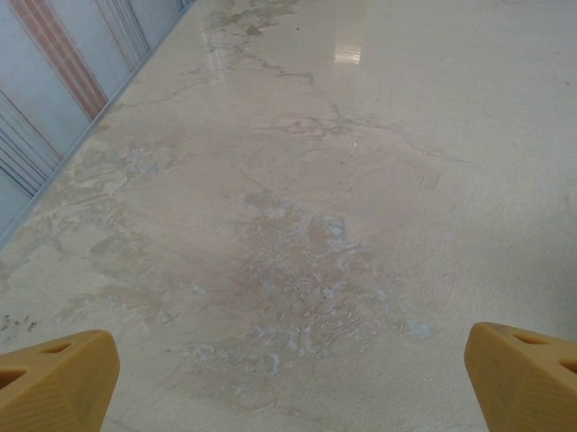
So how far away from us is the surface at <457, 306> in this picture?
A) 6.3 centimeters
B) 19.9 centimeters
C) 3.5 centimeters
D) 11.2 centimeters
B
Quick one: depth of the surface at <100, 358>?
A) 4.5 centimeters
B) 2.3 centimeters
C) 8.7 centimeters
C
How far would I have to move to get from the surface at <492, 220> to the surface at <457, 306> in a straight line?
A) 15.4 centimeters
B) 10.2 centimeters
C) 6.8 centimeters
C
Camera-to-surface at <343, 356> range?
A) 18.8 centimeters
B) 36.1 centimeters
C) 9.8 centimeters
A
Give me the depth of the surface at <108, 346>.
A) 9.1 centimeters
B) 16.3 centimeters
A
If I'm looking through this camera, how far away is the surface at <403, 391>?
A) 17.7 centimeters
B) 26.8 centimeters
A
What is the direct line distance between the surface at <403, 391> and the surface at <305, 79>?
A) 25.8 centimeters
B) 13.0 centimeters
A
